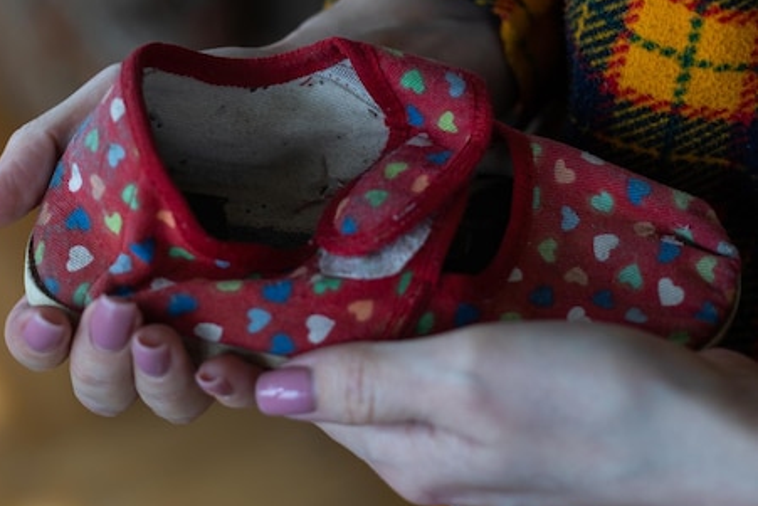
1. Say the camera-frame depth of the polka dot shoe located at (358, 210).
36.6 centimetres
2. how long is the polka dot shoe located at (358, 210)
15.0 centimetres
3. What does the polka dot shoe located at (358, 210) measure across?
6.4 centimetres
